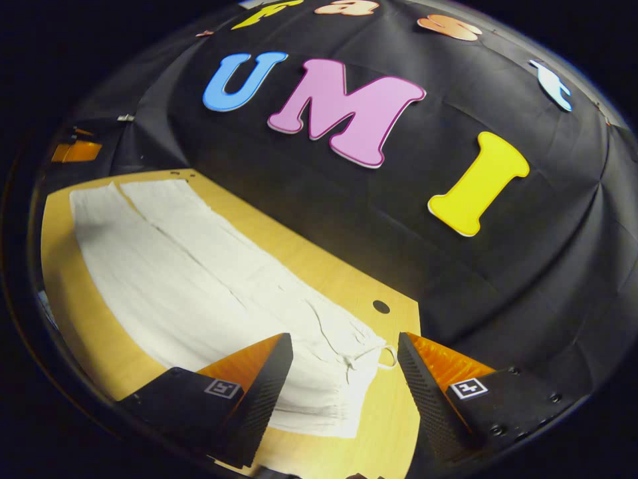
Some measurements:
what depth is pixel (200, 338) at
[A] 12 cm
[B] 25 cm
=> B
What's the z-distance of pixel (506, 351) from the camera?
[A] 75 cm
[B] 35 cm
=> B
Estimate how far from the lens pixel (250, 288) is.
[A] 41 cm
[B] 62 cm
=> A
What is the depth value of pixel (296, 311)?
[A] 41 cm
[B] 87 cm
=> A
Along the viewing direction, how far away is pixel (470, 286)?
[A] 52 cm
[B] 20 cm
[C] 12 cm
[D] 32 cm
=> A
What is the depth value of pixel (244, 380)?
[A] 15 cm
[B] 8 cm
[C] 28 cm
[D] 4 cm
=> B
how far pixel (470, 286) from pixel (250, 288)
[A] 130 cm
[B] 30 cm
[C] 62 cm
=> C
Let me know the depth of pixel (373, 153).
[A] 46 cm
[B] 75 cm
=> A
